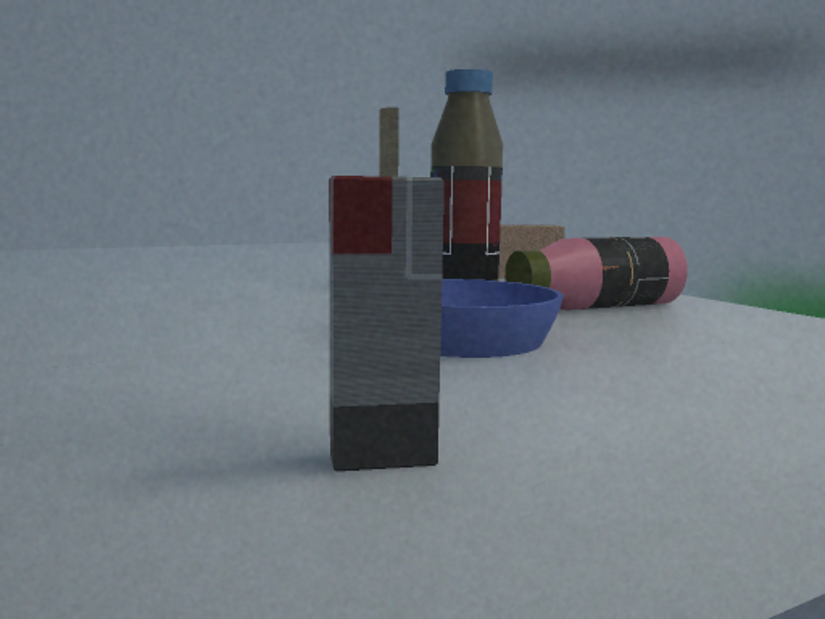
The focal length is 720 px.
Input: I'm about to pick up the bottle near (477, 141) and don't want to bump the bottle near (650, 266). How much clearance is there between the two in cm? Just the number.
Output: 2.0
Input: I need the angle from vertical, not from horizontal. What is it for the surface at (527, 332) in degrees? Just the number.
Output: 23
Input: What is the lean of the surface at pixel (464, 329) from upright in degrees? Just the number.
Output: 21
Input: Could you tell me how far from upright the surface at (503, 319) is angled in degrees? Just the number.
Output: 17
